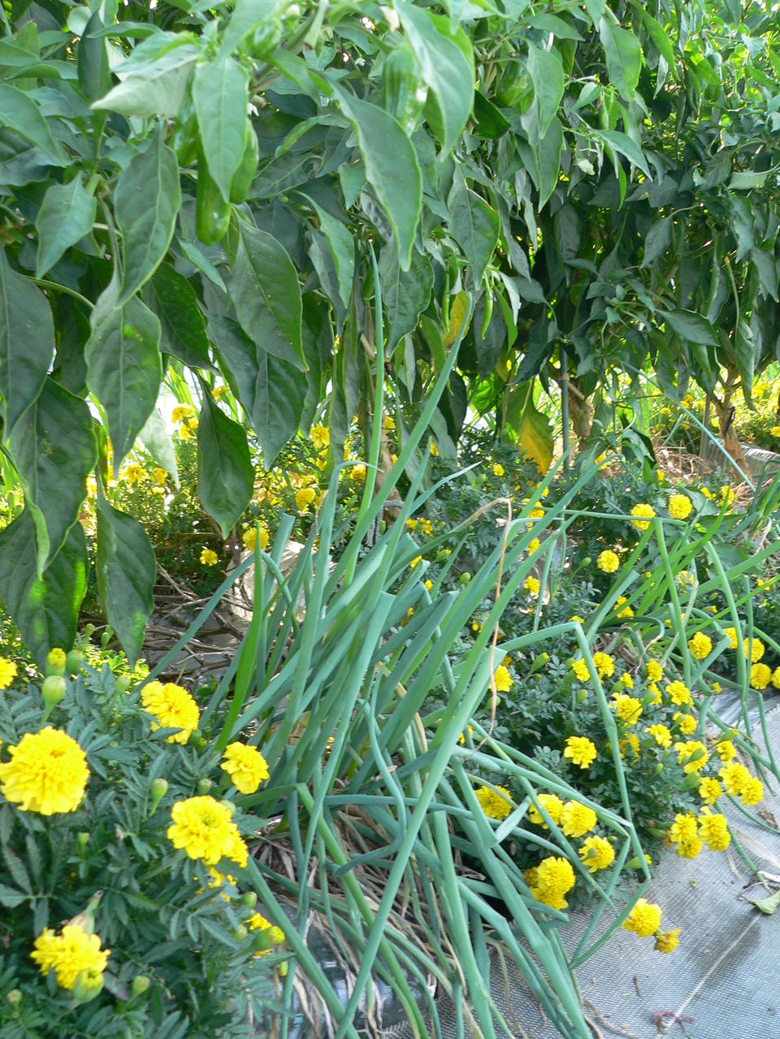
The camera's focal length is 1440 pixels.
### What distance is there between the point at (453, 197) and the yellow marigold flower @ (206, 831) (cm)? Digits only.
58.3

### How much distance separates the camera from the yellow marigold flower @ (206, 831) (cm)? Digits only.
86.3

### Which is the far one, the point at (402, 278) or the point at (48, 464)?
point at (402, 278)

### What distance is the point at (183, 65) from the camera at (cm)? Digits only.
74.6

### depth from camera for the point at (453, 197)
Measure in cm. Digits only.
119.1

